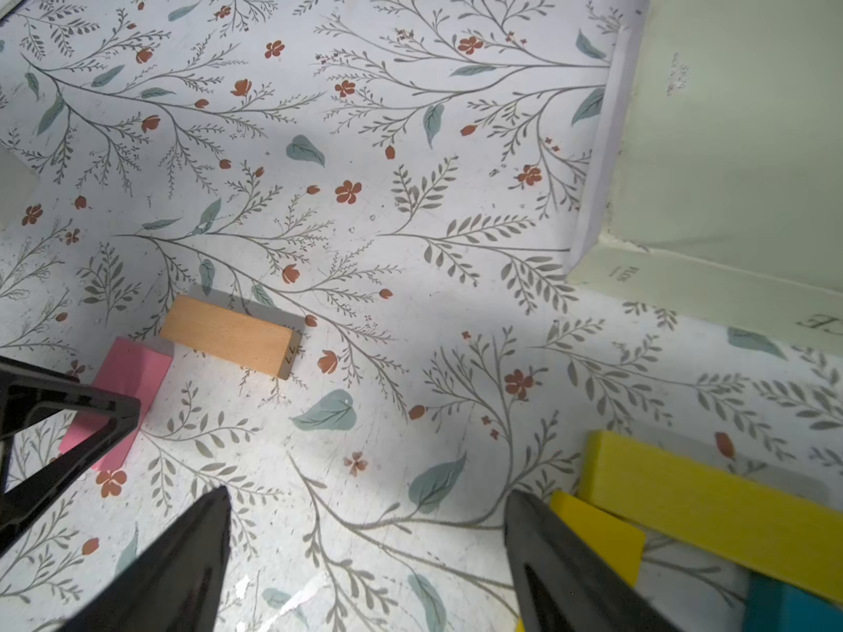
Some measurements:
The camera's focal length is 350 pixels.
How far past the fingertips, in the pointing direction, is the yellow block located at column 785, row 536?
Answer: 20mm
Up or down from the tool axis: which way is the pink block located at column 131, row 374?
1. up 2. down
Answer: 2.
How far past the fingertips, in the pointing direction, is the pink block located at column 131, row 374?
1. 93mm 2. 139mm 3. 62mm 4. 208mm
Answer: 1.
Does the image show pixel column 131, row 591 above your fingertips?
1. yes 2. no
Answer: 2.
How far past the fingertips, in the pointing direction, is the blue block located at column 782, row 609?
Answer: 7mm
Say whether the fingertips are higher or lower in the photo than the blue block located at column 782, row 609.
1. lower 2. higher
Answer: 2.
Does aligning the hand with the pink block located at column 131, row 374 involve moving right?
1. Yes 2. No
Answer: 2.
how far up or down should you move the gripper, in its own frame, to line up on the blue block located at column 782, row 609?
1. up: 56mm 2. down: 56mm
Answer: 2.
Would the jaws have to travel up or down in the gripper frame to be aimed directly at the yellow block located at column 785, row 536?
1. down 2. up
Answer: 1.
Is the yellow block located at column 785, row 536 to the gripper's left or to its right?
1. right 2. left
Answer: 1.
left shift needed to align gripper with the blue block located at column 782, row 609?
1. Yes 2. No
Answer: 2.
